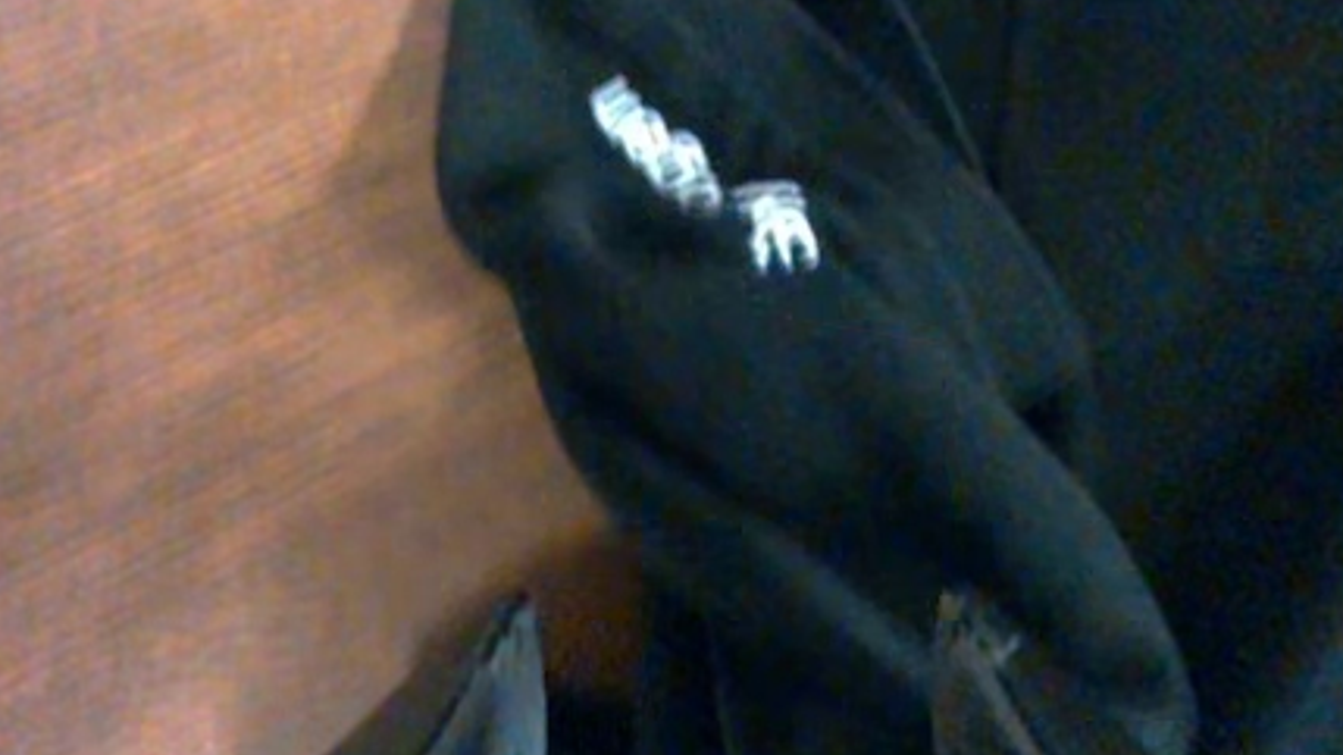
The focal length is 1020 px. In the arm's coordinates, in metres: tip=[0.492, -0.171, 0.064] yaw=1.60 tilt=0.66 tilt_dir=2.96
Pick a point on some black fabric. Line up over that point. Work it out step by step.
Black fabric: pixel (1275, 95)
Spot straight below the gripper: (676, 583)
Gap right in the picture ≈ 0.118 m
Gap up in the picture ≈ 0.091 m
Picture right, in the arm's axes = (cos(yaw), sin(yaw)) = (cos(1.60), sin(1.60)) = (-0.029, 1.000)
Picture up, in the arm's axes = (-sin(yaw), cos(yaw)) = (-1.000, -0.029)
Move = gap right * picture right + gap up * picture up = 0.118 * (-0.029, 1.000) + 0.091 * (-1.000, -0.029) = (-0.094, 0.115) m
New position = tip + move = (0.492, -0.171) + (-0.094, 0.115) = (0.398, -0.056) m
Length of the move = sqrt((-0.094)^2 + 0.115^2) = 0.149 m
Lined up before the move (within 0.02 m)? 0.149 >= 0.02, so no
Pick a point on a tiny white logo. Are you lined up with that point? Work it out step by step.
Tiny white logo: pixel (668, 155)
Spot straight below the gripper: (676, 583)
Gap right in the picture ≈ -0.003 m
Gap up in the picture ≈ 0.065 m
Picture right, in the arm's axes = (cos(yaw), sin(yaw)) = (cos(1.60), sin(1.60)) = (-0.029, 1.000)
Picture up, in the arm's axes = (-sin(yaw), cos(yaw)) = (-1.000, -0.029)
Move = gap right * picture right + gap up * picture up = -0.003 * (-0.029, 1.000) + 0.065 * (-1.000, -0.029) = (-0.065, -0.005) m
New position = tip + move = (0.492, -0.171) + (-0.065, -0.005) = (0.427, -0.176) m
Length of the move = sqrt((-0.065)^2 + (-0.005)^2) = 0.065 m
Lined up (within 0.02 m)? 0.065 >= 0.02, so no
